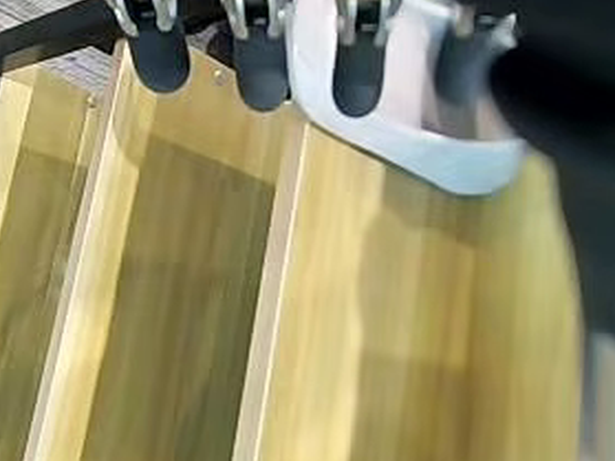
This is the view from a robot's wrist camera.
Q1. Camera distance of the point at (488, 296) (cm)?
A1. 47.7

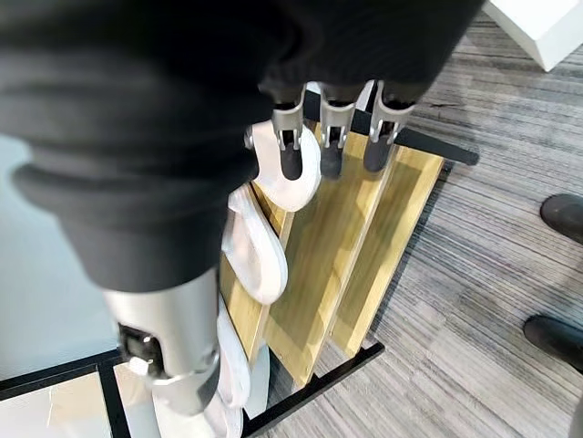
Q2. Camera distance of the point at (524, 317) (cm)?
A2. 52.6

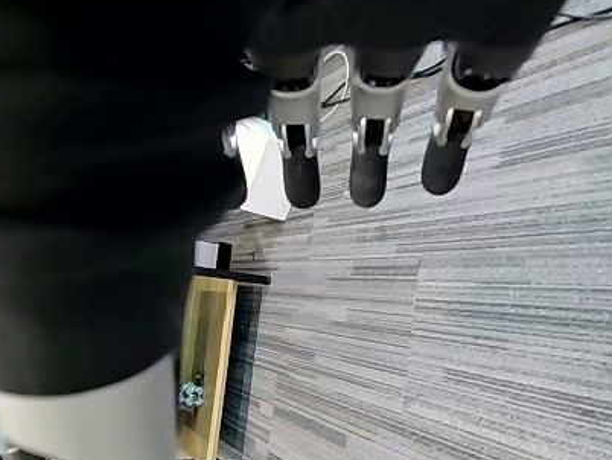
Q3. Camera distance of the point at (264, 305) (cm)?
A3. 128.8

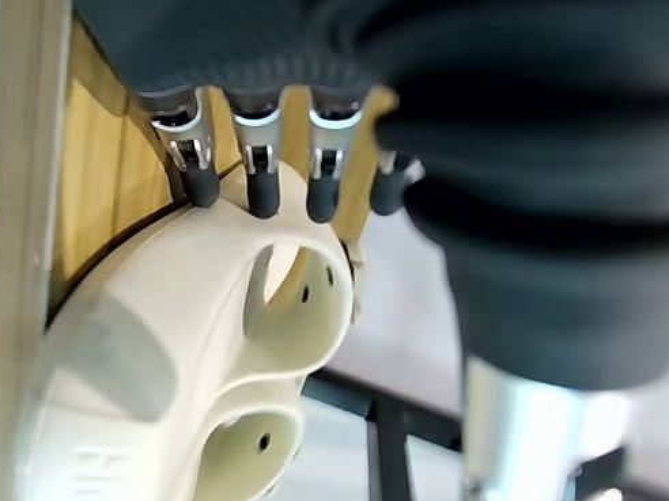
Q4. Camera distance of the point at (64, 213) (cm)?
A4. 9.2

